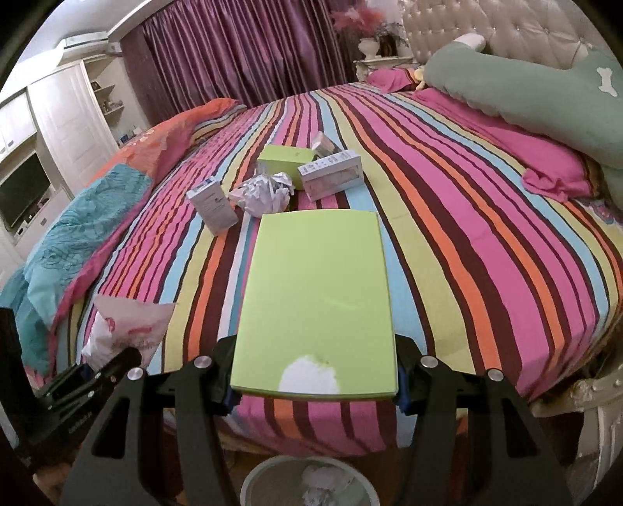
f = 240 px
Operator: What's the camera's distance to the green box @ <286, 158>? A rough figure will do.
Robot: 33 cm
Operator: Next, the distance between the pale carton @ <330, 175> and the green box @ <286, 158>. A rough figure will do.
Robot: 7 cm
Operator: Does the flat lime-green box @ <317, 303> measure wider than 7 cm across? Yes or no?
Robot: no
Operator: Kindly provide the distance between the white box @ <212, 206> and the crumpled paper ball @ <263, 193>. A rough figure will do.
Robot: 8 cm
